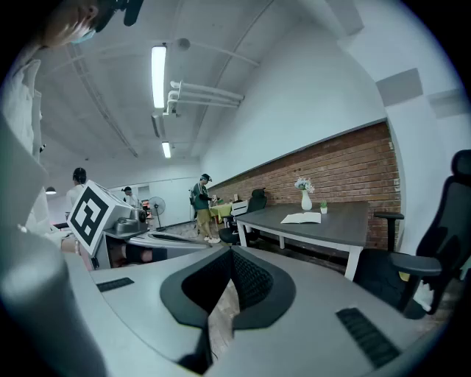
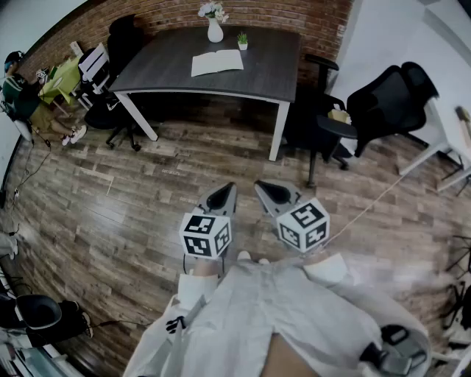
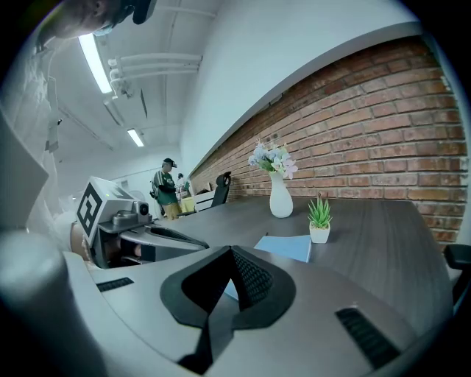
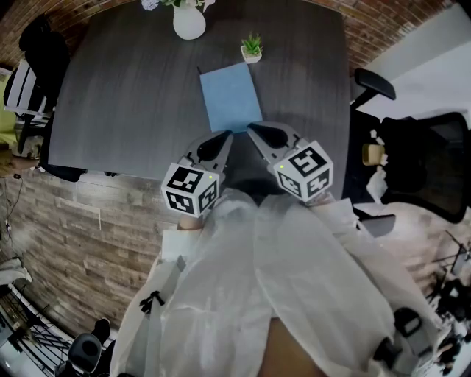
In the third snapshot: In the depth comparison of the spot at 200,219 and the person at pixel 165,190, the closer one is the spot at 200,219.
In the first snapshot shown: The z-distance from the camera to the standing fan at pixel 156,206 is 414 centimetres.
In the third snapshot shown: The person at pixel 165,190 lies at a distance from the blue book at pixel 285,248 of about 217 centimetres.
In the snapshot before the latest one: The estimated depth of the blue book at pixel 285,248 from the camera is 26 centimetres.
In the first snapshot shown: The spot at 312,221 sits 66 centimetres from the camera.
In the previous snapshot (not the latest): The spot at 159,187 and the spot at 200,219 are 162 centimetres apart.
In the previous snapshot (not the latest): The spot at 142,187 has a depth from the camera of 370 centimetres.
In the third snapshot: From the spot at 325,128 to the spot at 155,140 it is 500 centimetres.
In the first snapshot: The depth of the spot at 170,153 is 372 centimetres.
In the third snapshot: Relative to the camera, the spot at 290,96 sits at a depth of 52 centimetres.
